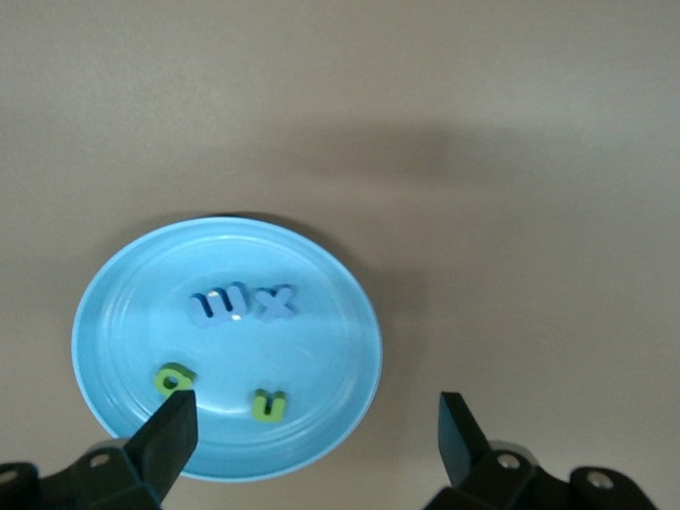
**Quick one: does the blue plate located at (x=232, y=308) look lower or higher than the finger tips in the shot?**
higher

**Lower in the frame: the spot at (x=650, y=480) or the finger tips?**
the spot at (x=650, y=480)

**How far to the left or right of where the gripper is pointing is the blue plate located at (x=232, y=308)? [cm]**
left by 6.6 cm

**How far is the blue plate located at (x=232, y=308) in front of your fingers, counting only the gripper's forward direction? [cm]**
~11.9 cm

